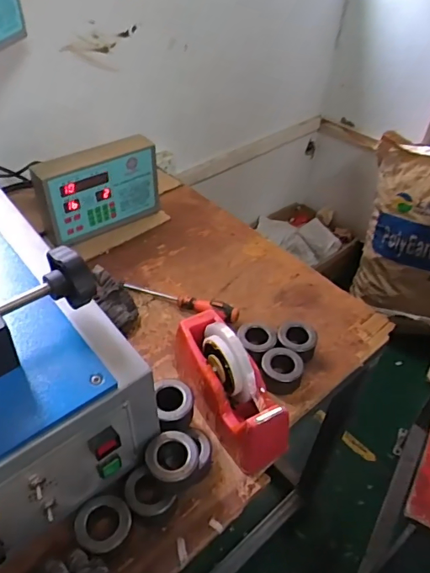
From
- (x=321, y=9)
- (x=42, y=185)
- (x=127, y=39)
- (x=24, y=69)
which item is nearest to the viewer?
(x=42, y=185)

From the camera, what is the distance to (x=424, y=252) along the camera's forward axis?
53.07 inches

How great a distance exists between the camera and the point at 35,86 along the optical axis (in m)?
0.960

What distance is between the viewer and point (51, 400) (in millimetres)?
443

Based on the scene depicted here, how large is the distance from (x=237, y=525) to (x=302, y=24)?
132.7 centimetres

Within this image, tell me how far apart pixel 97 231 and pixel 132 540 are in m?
0.566

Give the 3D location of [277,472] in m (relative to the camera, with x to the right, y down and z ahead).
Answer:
(0.155, 0.463, 1.165)

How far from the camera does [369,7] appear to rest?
146.6 cm

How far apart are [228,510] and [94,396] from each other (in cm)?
23.4

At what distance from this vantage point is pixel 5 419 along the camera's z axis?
16.73 inches

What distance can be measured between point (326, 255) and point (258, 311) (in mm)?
883

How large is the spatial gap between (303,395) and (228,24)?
3.224 feet

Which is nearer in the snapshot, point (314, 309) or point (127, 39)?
point (314, 309)

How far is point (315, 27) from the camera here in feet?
4.351

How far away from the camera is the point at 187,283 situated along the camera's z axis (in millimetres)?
834

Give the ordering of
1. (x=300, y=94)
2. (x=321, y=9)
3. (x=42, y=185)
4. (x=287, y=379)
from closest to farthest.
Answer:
1. (x=287, y=379)
2. (x=42, y=185)
3. (x=321, y=9)
4. (x=300, y=94)

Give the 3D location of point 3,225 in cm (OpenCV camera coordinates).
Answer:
(-26.2, -7.5, 58.3)

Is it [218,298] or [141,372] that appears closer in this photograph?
[141,372]

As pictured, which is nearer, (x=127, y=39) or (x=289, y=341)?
(x=289, y=341)

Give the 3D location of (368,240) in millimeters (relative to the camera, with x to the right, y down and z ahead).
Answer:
(481, -145, 1472)

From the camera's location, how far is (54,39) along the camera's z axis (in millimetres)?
949

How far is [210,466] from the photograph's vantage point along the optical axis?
23.22 inches

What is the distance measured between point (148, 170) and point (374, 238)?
2.687 ft
